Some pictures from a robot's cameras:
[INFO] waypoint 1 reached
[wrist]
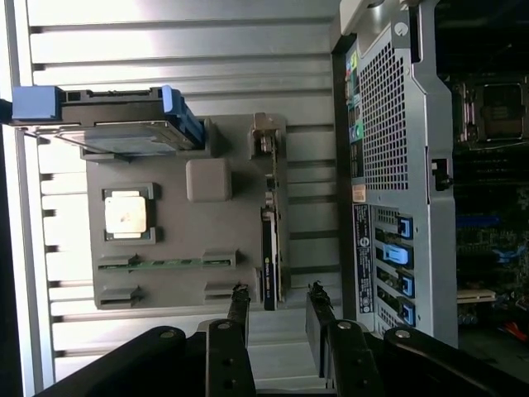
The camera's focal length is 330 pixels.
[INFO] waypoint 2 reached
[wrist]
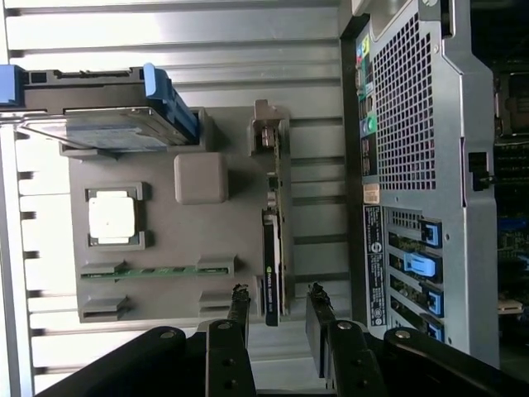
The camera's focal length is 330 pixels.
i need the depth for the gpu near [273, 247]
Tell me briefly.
About 25.1 centimetres from the camera.

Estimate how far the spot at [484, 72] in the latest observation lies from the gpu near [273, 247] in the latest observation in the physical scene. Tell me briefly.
approx 16.9 centimetres

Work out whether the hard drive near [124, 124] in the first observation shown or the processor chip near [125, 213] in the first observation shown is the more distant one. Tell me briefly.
The processor chip is further.

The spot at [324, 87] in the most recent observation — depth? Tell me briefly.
It's roughly 32.9 centimetres from the lens.

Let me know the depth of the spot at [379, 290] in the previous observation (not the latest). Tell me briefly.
The camera is 34.4 centimetres from the spot at [379, 290] in the previous observation (not the latest).

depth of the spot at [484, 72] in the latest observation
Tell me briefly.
It's about 16.3 centimetres away.

